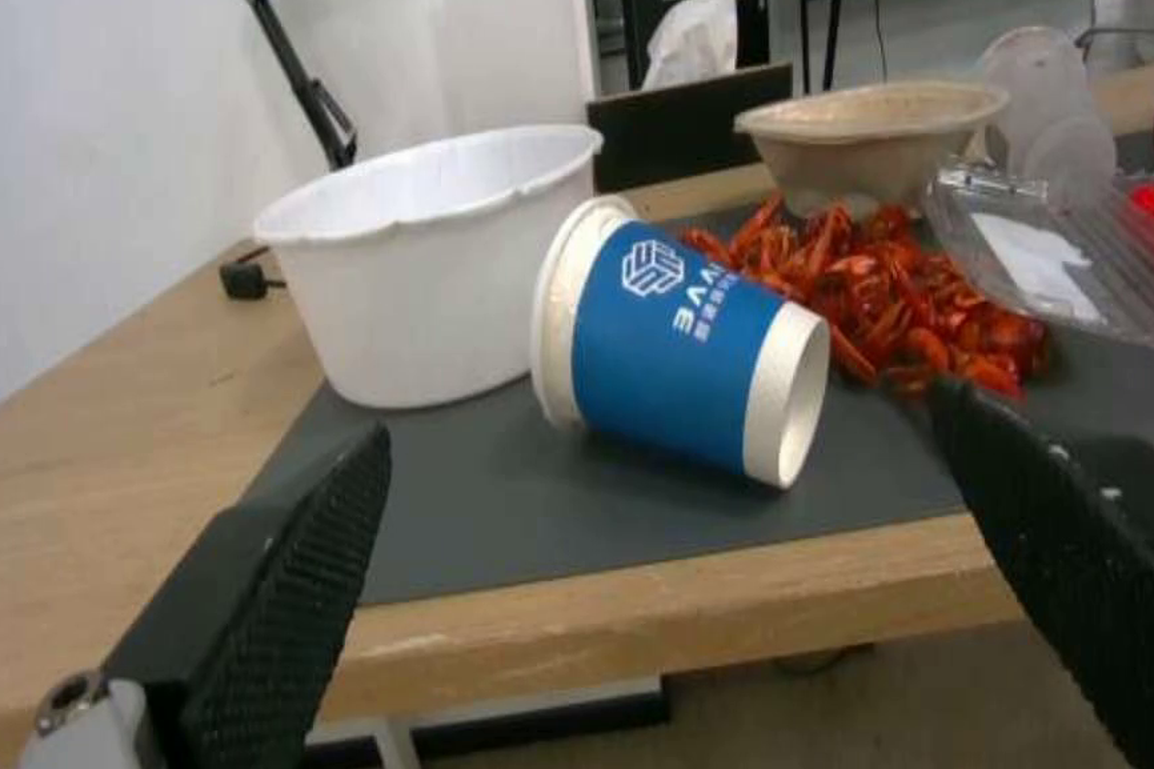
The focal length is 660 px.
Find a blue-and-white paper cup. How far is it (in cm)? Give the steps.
Pixel: (674, 352)
Edge pixels: (536, 299), (826, 383)
Span in pixels = sqrt((826 - 536)^2 + (383 - 299)^2) = 302 px
Actual span ≈ 13.1 cm
Distance from the camera = focal length * actual span / span in pixels = 660 * 13.1 / 302 = 28.6 cm
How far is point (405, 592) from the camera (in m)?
0.27
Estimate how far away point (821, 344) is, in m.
0.28
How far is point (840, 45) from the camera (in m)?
2.59
